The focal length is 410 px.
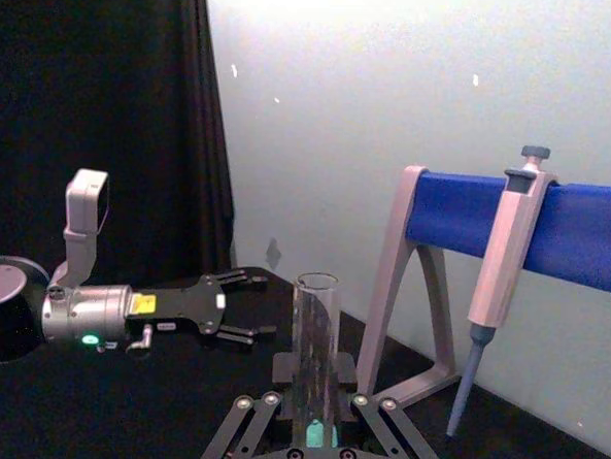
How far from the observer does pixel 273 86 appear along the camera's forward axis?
79.6 centimetres

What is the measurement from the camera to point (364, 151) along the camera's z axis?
0.624m

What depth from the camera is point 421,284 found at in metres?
0.570

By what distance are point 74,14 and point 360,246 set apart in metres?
0.770

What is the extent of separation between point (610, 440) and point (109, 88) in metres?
1.035

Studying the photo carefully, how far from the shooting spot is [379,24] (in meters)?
0.554

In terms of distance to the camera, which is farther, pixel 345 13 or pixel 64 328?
pixel 345 13

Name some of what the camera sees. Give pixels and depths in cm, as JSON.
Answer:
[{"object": "tube", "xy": [316, 334], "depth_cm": 13.7}]

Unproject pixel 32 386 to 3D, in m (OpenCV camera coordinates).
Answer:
(-0.345, 0.198, 0.495)

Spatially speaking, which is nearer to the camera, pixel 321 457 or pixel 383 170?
pixel 321 457

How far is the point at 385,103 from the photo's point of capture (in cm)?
57.2

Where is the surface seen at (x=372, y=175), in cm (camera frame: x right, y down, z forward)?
(10.1, -8.1, 61.9)

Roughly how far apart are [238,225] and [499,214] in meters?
0.799

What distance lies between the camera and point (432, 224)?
15.18 inches

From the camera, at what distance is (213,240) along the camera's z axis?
1.042 m

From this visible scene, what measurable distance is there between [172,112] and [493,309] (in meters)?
0.892

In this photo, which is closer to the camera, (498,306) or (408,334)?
(498,306)

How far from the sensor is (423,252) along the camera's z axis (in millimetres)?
443
